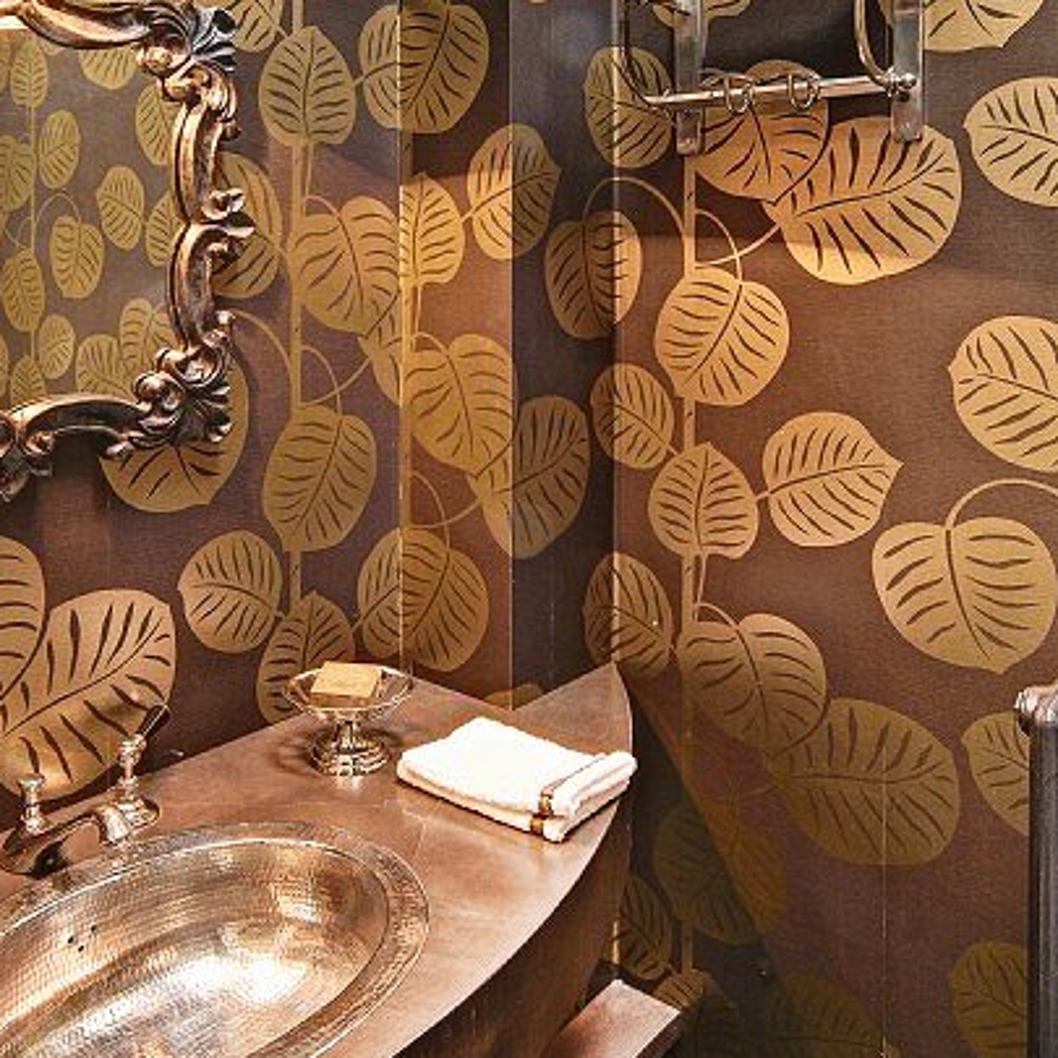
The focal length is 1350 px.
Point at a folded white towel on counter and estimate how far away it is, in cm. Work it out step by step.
Position in the image: (515, 777)
Endpoints: (398, 761), (623, 790)
Size in the image = √((623 - 398)² + (790 - 761)²) = 227 px
Real size ≈ 18.0 cm
Depth = focal length · real size / size in the image = 1350 · 18.0 / 227 = 107.0 cm
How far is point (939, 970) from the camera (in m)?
1.170
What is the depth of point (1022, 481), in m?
1.116
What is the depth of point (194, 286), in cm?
113.8
